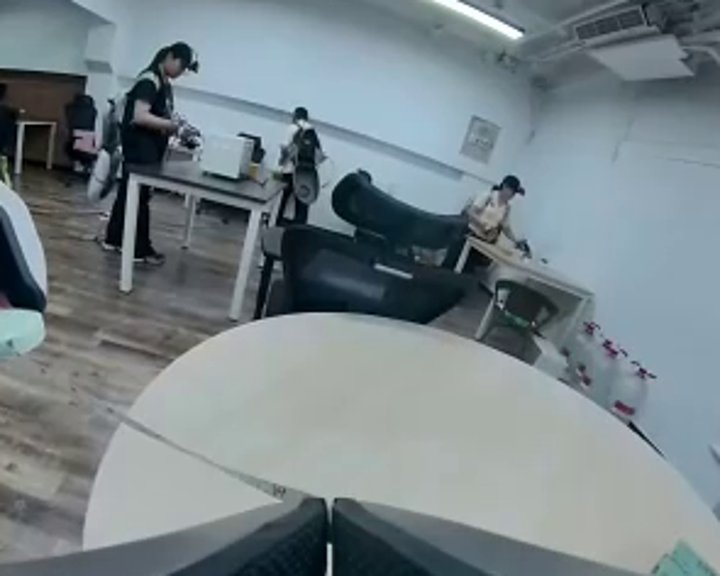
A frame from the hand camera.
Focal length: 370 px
Quick one: depth of the spot at pixel <50, 377>? Round it. Spell it out. -> one hundred eighteen centimetres
is the camera less than 100 centimetres away from the spot at pixel <113, 294> -> no
Is distance camera to the spot at pixel <601, 32> smaller than 100 centimetres? -> no
How far into the scene is the spot at pixel <101, 84>, counting from the camera? Round it. Spell it out. -> three hundred ninety-one centimetres
